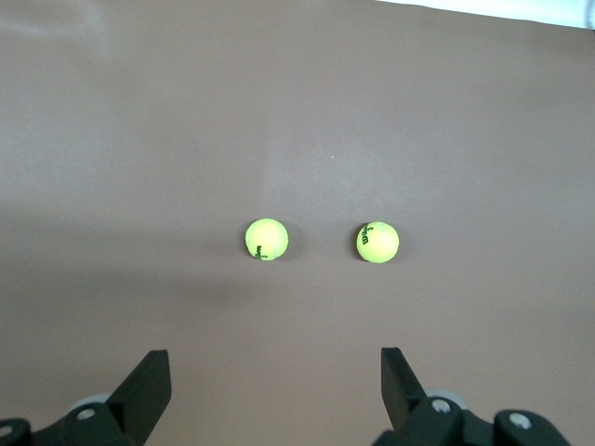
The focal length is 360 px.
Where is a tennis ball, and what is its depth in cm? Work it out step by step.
Location: (267, 239)
Endpoints: (245, 239), (287, 239)
Span in pixels = 287 - 245 = 42 px
Real span ≈ 6.5 cm
Depth = focal length × real span / span in pixels = 360 × 6.5 / 42 = 55.7 cm
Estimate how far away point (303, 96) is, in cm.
60.0
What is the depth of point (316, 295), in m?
0.621
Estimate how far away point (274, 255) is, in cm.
56.1
